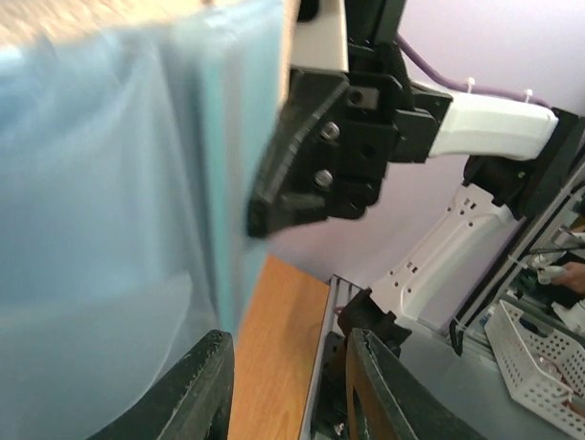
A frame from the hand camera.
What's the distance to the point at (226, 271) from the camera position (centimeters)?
around 9.8 cm
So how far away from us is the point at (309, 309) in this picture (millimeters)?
around 696 mm
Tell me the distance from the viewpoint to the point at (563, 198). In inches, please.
around 26.9 in
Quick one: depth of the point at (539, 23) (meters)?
around 0.594 m
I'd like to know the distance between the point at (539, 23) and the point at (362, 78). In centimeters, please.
around 60.6 cm
